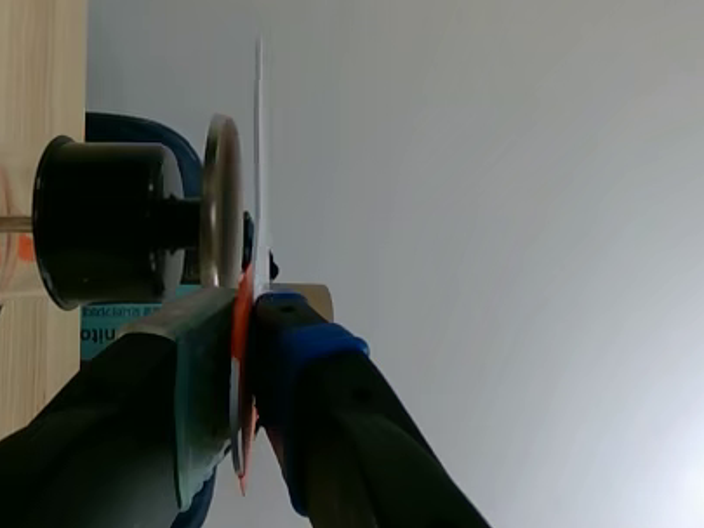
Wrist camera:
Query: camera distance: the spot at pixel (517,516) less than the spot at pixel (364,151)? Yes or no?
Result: no
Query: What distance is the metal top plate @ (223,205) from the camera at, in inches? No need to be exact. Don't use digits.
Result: five inches
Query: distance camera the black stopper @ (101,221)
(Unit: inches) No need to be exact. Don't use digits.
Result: five inches
